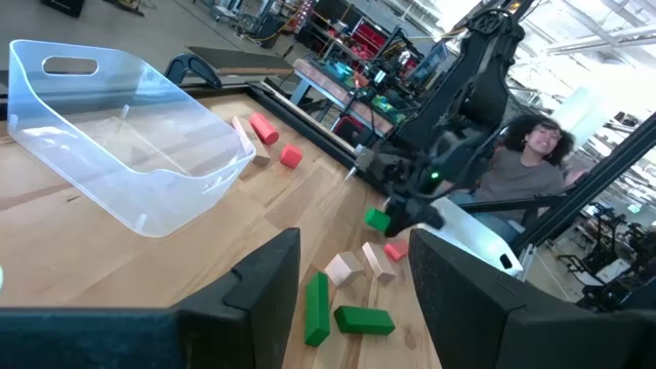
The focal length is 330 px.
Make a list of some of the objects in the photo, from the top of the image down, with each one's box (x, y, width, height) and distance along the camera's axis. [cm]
1. clear plastic bin: [8, 40, 247, 197]; 39.5 cm
2. wooden block: [249, 113, 30, 32]; 61.5 cm
3. wooden block: [232, 116, 39, 50]; 58.6 cm
4. red cube block: [280, 145, 22, 24]; 60.1 cm
5. wooden block: [362, 243, 34, 40]; 47.8 cm
6. wooden block: [325, 252, 39, 35]; 40.3 cm

